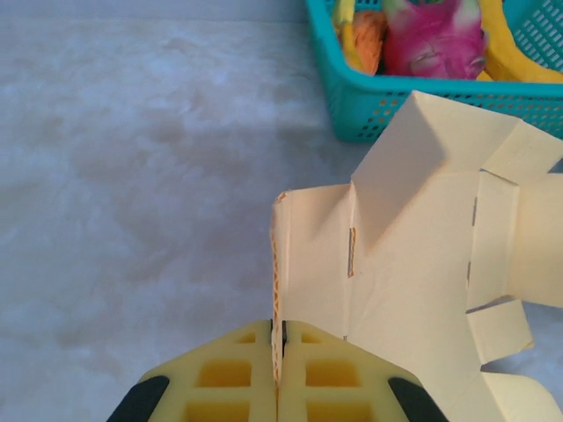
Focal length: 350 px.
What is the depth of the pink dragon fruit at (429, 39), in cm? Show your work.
Actual size ≈ 9.7 cm
Endpoints: (386, 39), (486, 39)
Size in pixels = 486 - 386 = 100 px
Distance = focal length · actual size / size in pixels = 350 · 9.7 / 100 = 33.9 cm
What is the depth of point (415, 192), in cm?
10.1
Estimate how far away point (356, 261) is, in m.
0.139
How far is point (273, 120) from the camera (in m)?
0.375
